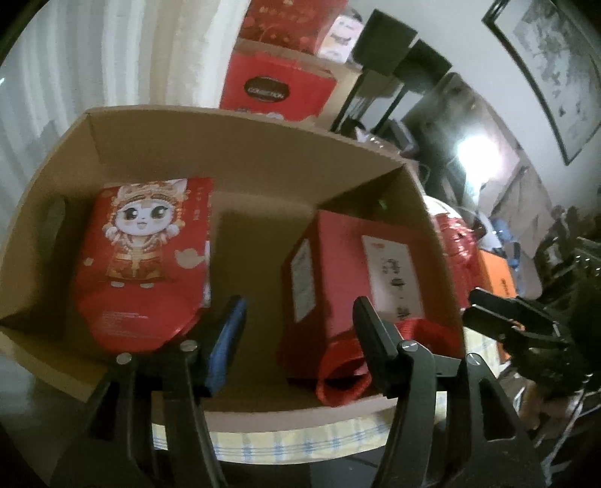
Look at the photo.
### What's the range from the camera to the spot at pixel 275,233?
I'd say 260 millimeters.

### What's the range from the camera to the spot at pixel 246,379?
I'd say 178 millimeters.

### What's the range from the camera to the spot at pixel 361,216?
I'd say 312 millimeters.

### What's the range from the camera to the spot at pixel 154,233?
I'd say 188 millimeters.

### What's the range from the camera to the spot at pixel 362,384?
I'd say 102 millimeters.

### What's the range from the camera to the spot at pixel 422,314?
I'd say 153 millimeters.

